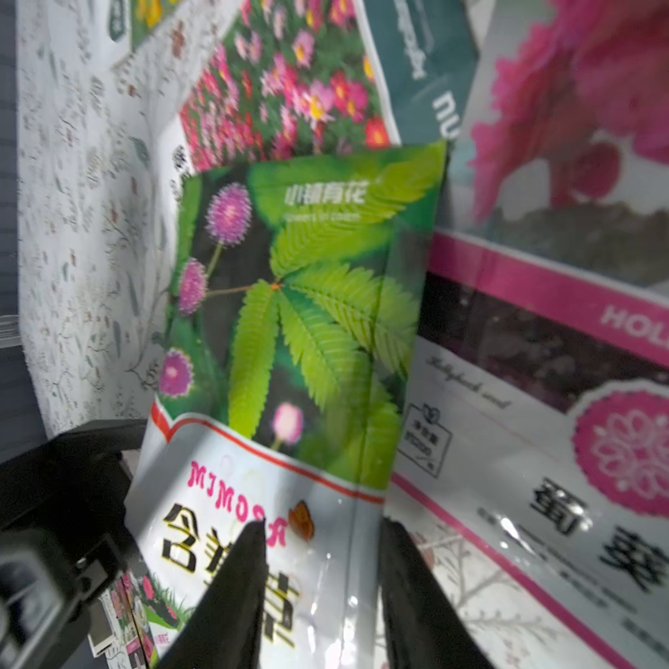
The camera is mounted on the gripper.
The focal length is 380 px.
**After turning the printed photo 180 degrees, which side of the green mimosa seed packet seen at (306,301) is the hollyhock packet seen at (619,405) on, left or right?
A) left B) right**
A)

**To increase the gap between the hollyhock packet seen at (619,405) and the green mimosa seed packet seen at (306,301) by moving only the hollyhock packet seen at (619,405), do I sweep it right or left in the image?
A) right B) left**
A)

